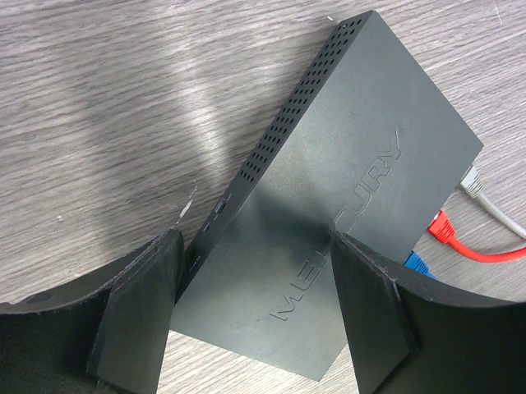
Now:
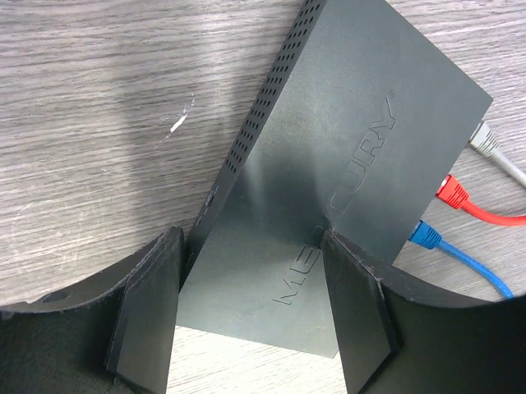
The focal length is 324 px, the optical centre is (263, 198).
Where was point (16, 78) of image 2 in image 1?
[37, 203]
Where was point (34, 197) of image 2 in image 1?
hidden
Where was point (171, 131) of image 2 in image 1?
[180, 216]
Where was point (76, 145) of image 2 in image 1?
[98, 247]
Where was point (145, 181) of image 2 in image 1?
hidden
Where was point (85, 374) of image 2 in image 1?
on the gripper
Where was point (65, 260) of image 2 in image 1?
hidden
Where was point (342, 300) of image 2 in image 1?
on the gripper
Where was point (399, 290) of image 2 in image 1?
on the gripper
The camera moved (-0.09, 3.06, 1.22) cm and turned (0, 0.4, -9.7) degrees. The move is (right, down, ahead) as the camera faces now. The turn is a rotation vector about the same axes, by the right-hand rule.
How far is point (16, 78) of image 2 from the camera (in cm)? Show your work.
In image 1: (37, 203)
Lens distortion: small
With the camera's turn undone = (37, 203) rotated by (0, -0.4, 9.7) degrees = (36, 164)
Parallax in y = 164 - 78 = 86 px
Pixels from centre = 164 - 198 = -34 px
Depth = (focal length × move down - pixels from centre × move ahead) / parallax = (324 × 3.06 - (-34) × 1.22) / 86 = (991.44 - (-41.48)) / 86 = 1032.92 / 86 = 12.0 cm
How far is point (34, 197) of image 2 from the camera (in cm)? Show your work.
In image 1: hidden, so can't triangulate
Depth by eye ≈ 13.1 cm
